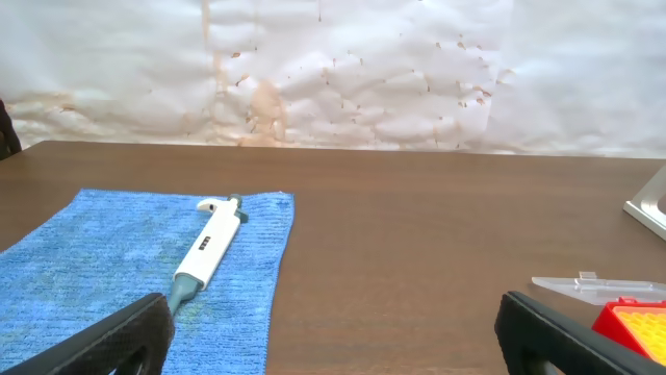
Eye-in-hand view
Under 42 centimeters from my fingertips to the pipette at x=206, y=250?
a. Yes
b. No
a
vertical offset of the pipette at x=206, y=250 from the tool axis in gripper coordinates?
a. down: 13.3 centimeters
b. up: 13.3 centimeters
a
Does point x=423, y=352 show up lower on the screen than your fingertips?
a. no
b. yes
b
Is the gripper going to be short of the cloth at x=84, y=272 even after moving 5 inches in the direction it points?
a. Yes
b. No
a
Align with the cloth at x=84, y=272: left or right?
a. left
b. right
a
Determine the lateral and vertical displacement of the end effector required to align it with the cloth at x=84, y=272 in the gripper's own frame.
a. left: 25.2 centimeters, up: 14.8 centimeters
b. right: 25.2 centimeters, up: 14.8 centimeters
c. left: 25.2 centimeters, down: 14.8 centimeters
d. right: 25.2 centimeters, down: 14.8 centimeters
c
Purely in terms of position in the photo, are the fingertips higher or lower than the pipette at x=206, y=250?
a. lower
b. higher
a
